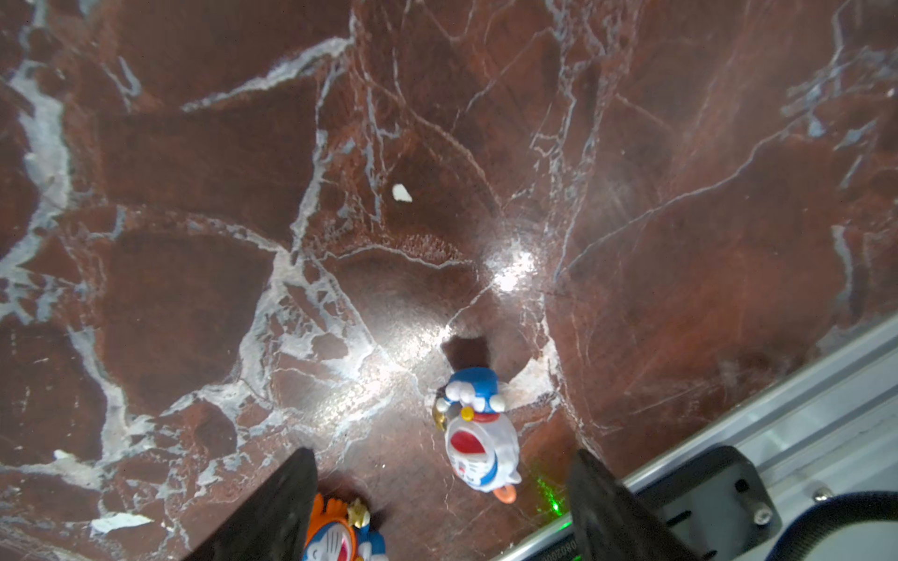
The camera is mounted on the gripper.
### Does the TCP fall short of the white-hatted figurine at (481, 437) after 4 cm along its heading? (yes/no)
No.

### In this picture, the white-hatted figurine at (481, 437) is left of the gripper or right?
right

